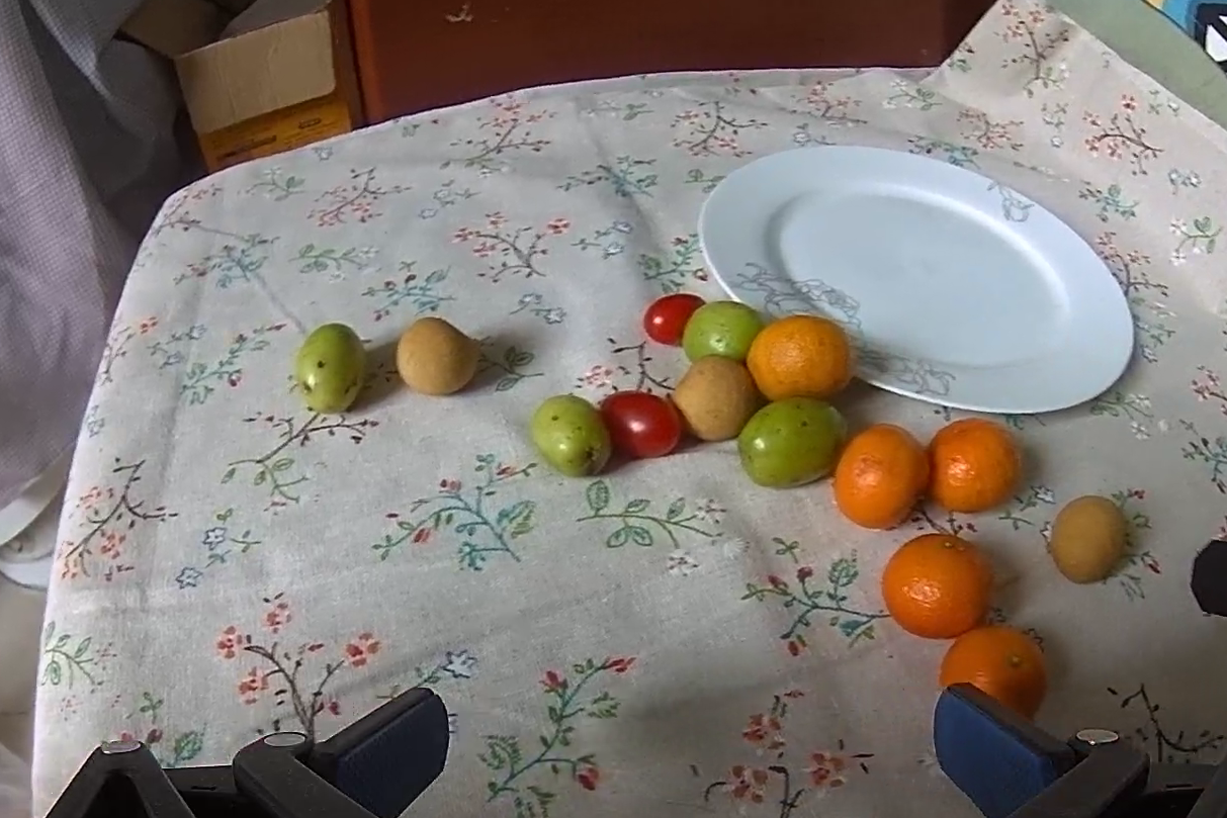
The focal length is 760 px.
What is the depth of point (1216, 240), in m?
0.343
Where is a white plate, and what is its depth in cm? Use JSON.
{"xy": [971, 298], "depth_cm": 31.9}
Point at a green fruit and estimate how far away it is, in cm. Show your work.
Pixel: (791, 440)
Opposite edges: (740, 447), (844, 437)
Span in pixels = sqrt((844 - 740)^2 + (447 - 437)^2) = 104 px
Real span ≈ 3.4 cm
Distance = focal length * real span / span in pixels = 760 * 3.4 / 104 = 24.8 cm
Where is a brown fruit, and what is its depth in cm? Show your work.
Pixel: (718, 394)
Opposite edges: (690, 429), (743, 364)
Span in pixels = sqrt((743 - 690)^2 + (429 - 364)^2) = 84 px
Real span ≈ 2.8 cm
Distance = focal length * real span / span in pixels = 760 * 2.8 / 84 = 25.3 cm
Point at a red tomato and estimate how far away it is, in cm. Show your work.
Pixel: (644, 427)
Opposite edges: (640, 391), (640, 457)
Span in pixels = 457 - 391 = 66 px
Real span ≈ 2.2 cm
Distance = focal length * real span / span in pixels = 760 * 2.2 / 66 = 25.3 cm
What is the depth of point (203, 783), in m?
0.084
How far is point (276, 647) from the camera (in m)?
0.199
